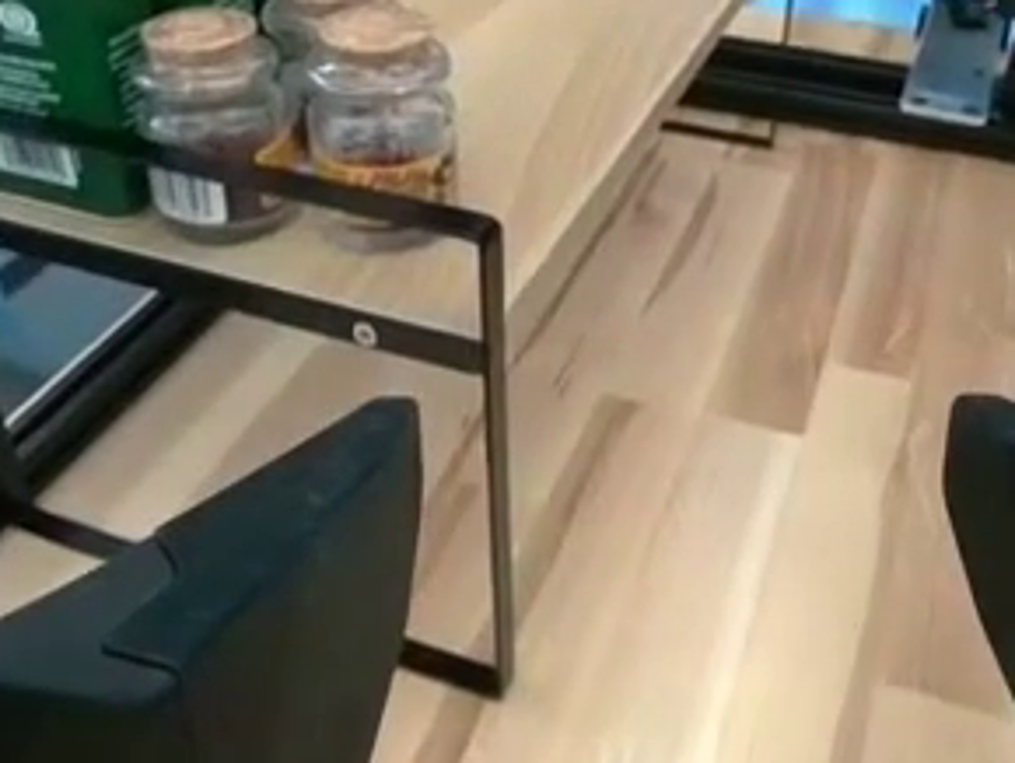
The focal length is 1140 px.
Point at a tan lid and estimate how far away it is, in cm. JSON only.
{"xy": [194, 29], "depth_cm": 30.4}
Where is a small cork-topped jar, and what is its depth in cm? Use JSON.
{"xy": [218, 106], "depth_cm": 30.2}
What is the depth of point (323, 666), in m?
0.08
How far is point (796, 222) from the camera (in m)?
0.62
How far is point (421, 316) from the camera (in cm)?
29.7
